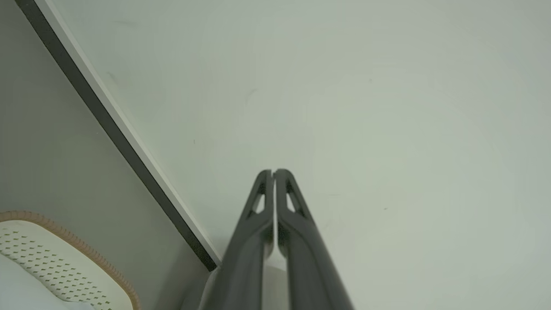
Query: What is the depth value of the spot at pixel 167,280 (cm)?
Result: 71.6 cm
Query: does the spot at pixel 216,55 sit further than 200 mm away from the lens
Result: Yes
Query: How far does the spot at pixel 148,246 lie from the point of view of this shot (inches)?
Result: 26.9 in
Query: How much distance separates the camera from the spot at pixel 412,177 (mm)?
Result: 654 mm
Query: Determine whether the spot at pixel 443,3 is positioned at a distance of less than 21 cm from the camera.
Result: No
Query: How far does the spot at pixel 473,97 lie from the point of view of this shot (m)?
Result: 0.545 m
